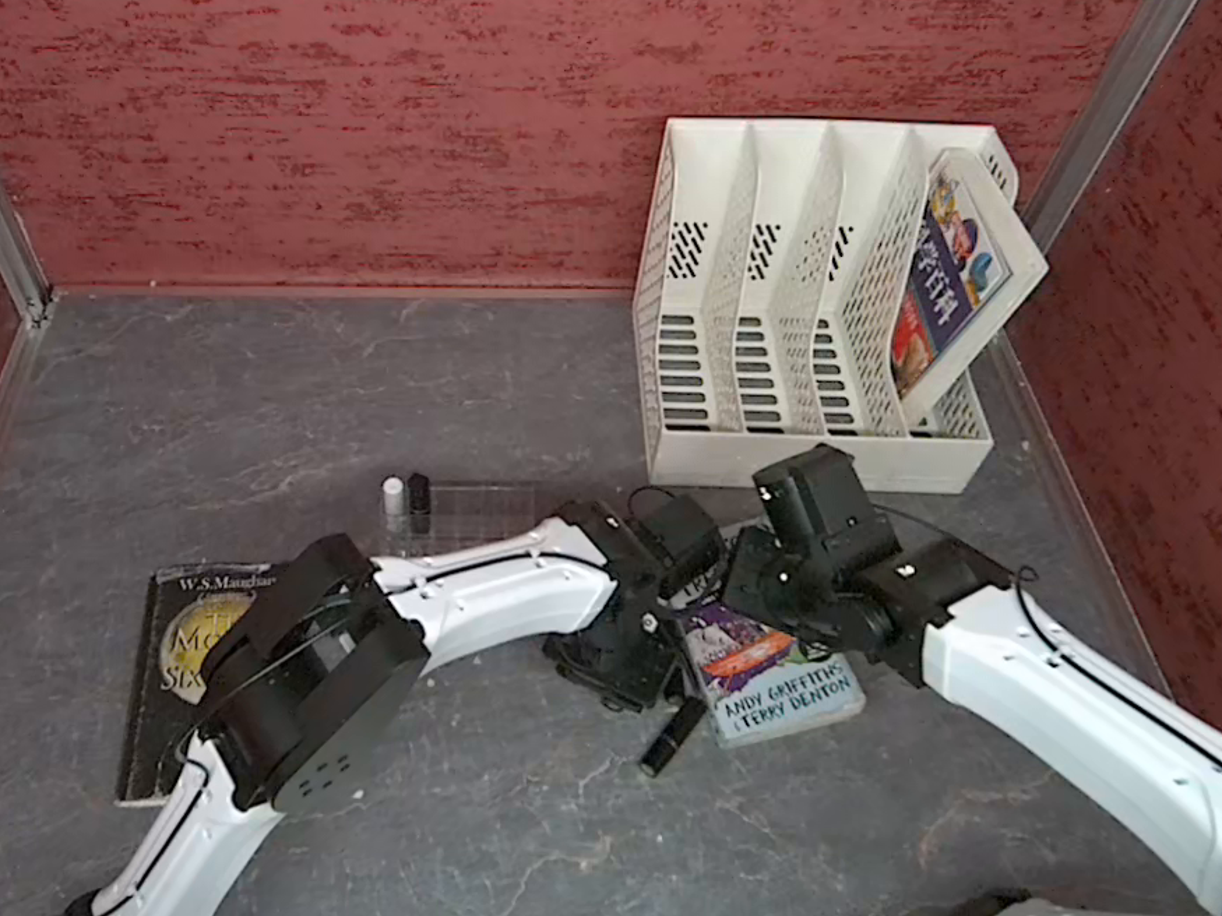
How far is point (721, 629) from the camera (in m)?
0.94
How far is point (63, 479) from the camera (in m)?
1.07
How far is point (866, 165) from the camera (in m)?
1.04
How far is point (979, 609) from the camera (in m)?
0.57
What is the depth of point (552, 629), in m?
0.66
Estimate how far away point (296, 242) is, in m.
1.22
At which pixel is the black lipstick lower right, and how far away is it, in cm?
(655, 757), 86.7 cm
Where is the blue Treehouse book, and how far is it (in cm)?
(760, 682), 90.1 cm
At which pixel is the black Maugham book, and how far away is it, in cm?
(179, 608), 94.8 cm
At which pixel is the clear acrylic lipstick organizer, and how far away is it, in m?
(460, 521), 1.012 m
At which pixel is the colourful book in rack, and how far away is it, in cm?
(962, 263), 97.0 cm
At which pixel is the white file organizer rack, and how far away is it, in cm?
(767, 274), 117.7 cm
